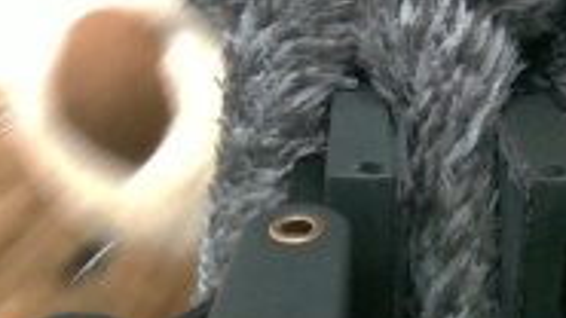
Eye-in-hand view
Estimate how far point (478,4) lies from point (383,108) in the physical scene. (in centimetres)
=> 2.0 centimeters
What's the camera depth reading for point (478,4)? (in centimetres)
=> 8.7 centimeters
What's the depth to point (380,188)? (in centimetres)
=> 8.0 centimeters
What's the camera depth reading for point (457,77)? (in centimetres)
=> 8.8 centimeters
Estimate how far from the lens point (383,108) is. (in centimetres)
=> 9.4 centimeters
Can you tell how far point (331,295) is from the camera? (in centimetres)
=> 6.5 centimeters
